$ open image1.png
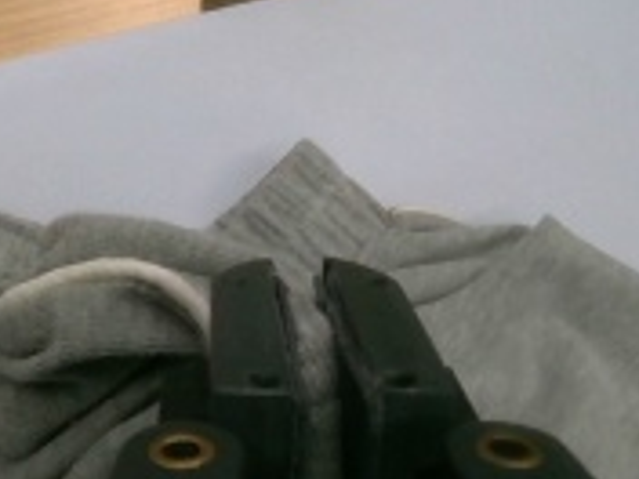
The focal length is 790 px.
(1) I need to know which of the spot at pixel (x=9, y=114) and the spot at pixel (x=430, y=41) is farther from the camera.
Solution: spot at pixel (x=430, y=41)
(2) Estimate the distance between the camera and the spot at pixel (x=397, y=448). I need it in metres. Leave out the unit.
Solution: 0.078
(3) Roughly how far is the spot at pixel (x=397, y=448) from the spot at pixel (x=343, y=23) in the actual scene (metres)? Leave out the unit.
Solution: 0.299
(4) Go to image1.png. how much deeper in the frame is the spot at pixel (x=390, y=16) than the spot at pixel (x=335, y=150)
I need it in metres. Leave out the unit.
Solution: 0.059
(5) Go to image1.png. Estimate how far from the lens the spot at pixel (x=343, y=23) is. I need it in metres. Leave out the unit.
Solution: 0.354
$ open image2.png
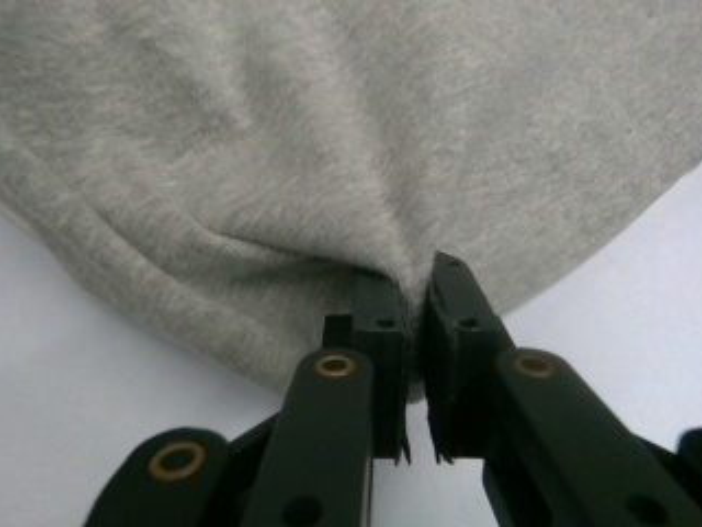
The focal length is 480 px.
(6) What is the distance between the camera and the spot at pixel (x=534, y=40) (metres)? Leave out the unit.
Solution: 0.175
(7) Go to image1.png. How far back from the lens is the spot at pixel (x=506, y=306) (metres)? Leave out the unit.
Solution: 0.256
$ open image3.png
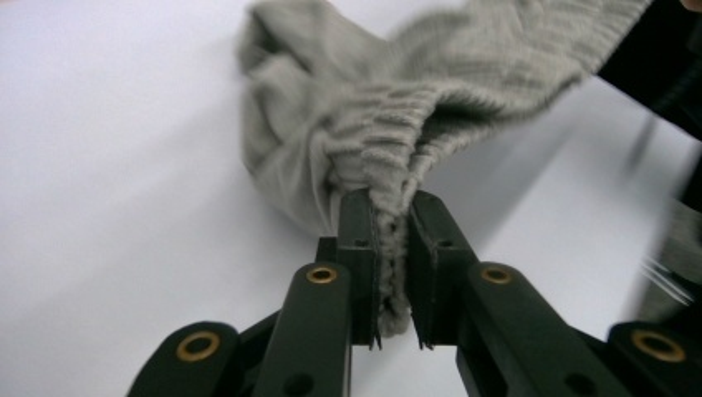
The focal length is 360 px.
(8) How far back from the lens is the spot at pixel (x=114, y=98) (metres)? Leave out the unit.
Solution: 0.255
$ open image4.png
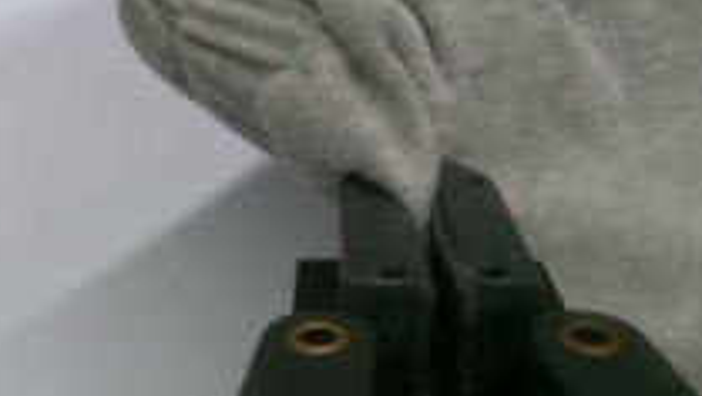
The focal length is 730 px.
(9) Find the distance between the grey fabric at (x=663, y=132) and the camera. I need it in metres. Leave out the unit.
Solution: 0.152
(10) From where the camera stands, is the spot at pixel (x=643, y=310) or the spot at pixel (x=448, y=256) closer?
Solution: spot at pixel (x=448, y=256)
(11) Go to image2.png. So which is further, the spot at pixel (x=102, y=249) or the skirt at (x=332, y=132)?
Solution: skirt at (x=332, y=132)
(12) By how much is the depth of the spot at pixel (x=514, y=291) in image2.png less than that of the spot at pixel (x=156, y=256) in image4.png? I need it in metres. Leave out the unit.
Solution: 0.058
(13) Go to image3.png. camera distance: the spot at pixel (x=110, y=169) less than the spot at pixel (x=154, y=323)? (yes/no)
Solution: No.
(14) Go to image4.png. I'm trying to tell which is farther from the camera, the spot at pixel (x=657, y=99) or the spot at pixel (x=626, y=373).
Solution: spot at pixel (x=657, y=99)
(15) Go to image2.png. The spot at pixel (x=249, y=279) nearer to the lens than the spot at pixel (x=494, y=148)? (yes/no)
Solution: Yes.
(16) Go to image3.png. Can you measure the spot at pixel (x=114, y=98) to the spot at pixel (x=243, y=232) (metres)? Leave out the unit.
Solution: 0.142
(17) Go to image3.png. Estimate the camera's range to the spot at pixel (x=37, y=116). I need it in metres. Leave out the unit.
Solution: 0.232
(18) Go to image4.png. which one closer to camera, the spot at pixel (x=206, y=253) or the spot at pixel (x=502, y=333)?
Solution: spot at pixel (x=502, y=333)
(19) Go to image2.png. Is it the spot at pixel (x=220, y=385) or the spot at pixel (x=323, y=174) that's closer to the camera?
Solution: spot at pixel (x=220, y=385)
